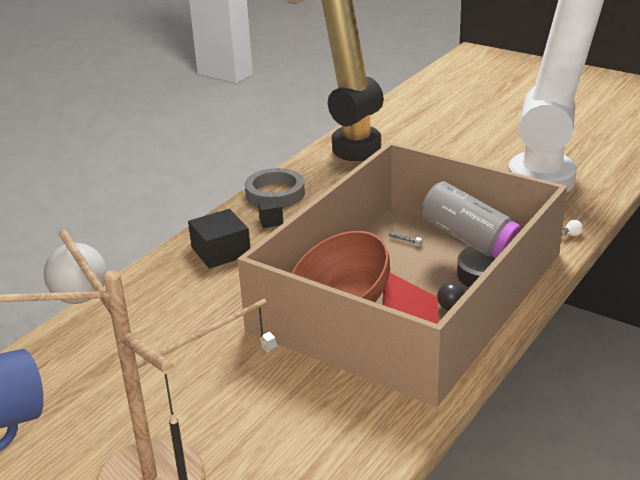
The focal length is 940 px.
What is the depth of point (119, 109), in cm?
355.9
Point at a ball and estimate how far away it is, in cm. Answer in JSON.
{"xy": [71, 273], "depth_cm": 98.8}
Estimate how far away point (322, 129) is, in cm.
333.9
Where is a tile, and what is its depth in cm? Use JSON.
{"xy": [410, 299], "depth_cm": 126.8}
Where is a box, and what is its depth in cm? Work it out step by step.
Pixel: (219, 237)
Opposite edges: (212, 213), (227, 262)
Apparent span = sqrt((227 - 212)^2 + (262 - 213)^2) = 51 px
Actual span ≈ 8.4 cm
Depth = focal length * actual span / apparent span = 940 * 8.4 / 51 = 154.8 cm
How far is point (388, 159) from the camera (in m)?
1.512
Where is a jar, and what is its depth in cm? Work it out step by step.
Pixel: (468, 219)
Opposite edges: (459, 238), (480, 201)
Apparent span = sqrt((480 - 459)^2 + (238 - 201)^2) = 43 px
Actual span ≈ 6.0 cm
Depth = focal length * actual span / apparent span = 940 * 6.0 / 43 = 131.2 cm
